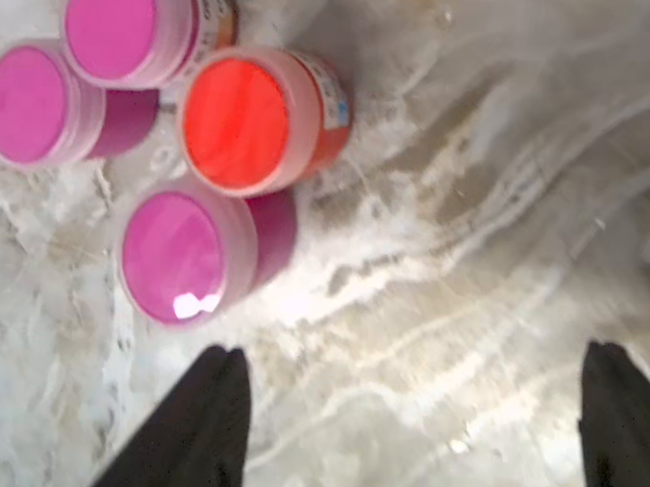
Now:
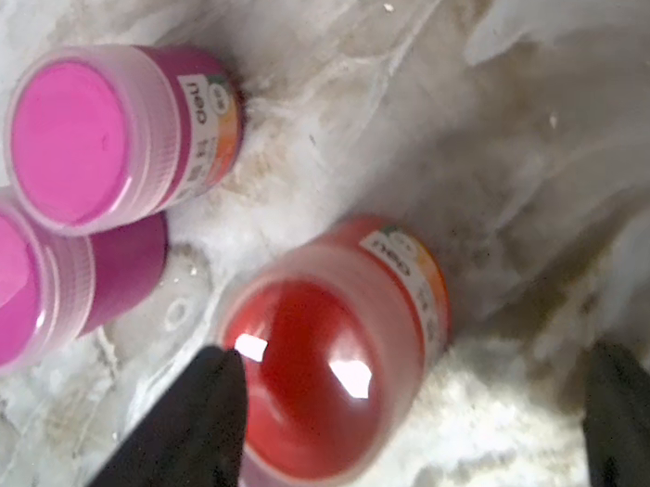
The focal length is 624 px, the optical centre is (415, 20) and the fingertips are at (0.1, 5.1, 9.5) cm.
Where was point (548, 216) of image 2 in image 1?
[439, 84]
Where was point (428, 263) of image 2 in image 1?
[354, 118]
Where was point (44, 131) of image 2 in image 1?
[91, 7]
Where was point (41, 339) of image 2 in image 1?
[60, 151]
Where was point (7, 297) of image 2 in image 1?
[45, 110]
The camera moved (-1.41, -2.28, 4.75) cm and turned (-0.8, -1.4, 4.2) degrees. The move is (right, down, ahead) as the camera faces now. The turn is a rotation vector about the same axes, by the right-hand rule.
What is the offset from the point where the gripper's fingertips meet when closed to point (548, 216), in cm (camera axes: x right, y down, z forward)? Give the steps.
Same point in image 1: (439, 84)
Lens distortion: small
Without the rotation = (439, 84) rotated by (0.8, 1.4, -4.2) degrees = (459, 73)
Parallax in y = 73 − 216 = -143 px
Pixels from centre = 73 − 20 = 53 px
Depth = (focal length × move down − pixels from centre × move ahead) / parallax = (624 × (-2.28) − 53 × 4.75) / (-143) = (-1422.72 − 251.75) / (-143) = -1674.47 / (-143) = 11.7 cm
Right of the camera ≈ 2.5 cm
Down from the camera ≈ 3.4 cm
Offset = (right, down, depth) − fingertips = (2.5, 3.4, 11.7) − (0.1, 5.1, 9.5) = (2.4, -1.7, 2.2) cm
Between the fingers? no
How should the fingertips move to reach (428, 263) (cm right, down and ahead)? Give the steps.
Same point in image 1: (354, 118)
Lens distortion: small
Without the rotation = (354, 118) rotated by (0.8, 1.4, -4.2) degrees = (376, 113)
Parallax in y = 113 − 263 = -150 px
Pixels from centre = 113 − 20 = 93 px
Depth = (focal length × move down − pixels from centre × move ahead) / parallax = (624 × (-2.28) − 93 × 4.75) / (-150) = (-1422.72 − 441.75) / (-150) = -1864.47 / (-150) = 12.4 cm
Right of the camera ≈ 0.3 cm
Down from the camera ≈ 4.5 cm
Offset = (right, down, depth) − fingertips = (0.3, 4.5, 12.4) − (0.1, 5.1, 9.5) = (0.2, -0.6, 2.9) cm
Between the fingers? no
